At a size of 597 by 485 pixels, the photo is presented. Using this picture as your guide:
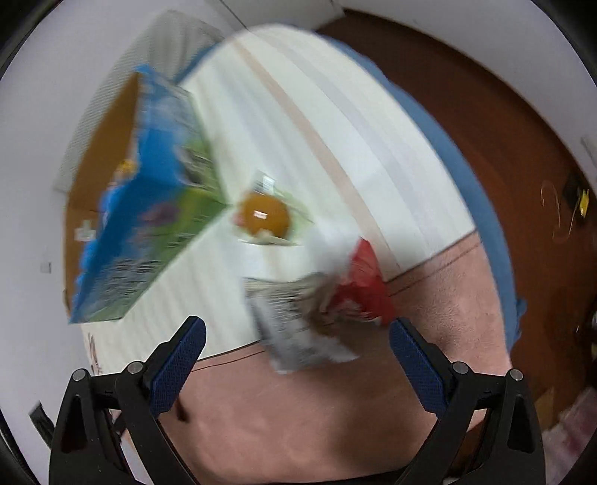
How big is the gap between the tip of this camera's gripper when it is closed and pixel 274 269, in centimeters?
9.5

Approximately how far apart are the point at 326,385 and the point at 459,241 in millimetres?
181

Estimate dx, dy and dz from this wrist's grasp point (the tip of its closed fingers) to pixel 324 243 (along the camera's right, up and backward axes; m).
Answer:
(0.021, 0.045, -0.071)

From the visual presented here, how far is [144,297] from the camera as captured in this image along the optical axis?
0.311m

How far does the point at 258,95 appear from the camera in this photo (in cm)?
23.5

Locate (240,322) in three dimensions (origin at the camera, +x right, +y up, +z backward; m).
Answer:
(-0.062, -0.075, -0.235)

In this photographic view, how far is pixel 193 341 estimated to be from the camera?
0.090 meters

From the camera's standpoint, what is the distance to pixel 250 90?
0.241 m

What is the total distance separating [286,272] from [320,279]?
0.113 ft

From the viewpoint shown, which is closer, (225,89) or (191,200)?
(191,200)

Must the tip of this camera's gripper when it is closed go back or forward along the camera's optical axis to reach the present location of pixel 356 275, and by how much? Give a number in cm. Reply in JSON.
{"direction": "forward", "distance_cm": 4.9}

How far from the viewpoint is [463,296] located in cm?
15.5

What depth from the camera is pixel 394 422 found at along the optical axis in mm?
168

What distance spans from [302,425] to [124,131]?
1.681ft

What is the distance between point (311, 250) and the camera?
0.671 ft

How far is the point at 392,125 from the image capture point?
6.83 inches

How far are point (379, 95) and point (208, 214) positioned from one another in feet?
0.706

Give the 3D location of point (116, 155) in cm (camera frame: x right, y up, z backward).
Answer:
(-33.9, 18.2, -29.9)

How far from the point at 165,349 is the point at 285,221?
149mm

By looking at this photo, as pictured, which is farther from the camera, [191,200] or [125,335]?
[125,335]

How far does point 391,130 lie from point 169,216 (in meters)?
0.222

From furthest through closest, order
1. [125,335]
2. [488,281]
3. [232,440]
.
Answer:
[125,335] → [232,440] → [488,281]

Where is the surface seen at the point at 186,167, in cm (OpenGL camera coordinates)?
(-11.0, 8.2, -19.4)

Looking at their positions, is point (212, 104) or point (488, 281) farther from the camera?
point (212, 104)

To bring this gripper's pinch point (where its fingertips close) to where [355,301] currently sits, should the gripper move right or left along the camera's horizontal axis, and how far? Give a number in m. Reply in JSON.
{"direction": "right", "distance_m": 0.044}

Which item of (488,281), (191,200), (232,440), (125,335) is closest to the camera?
(488,281)

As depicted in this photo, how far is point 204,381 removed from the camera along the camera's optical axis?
26.4 cm
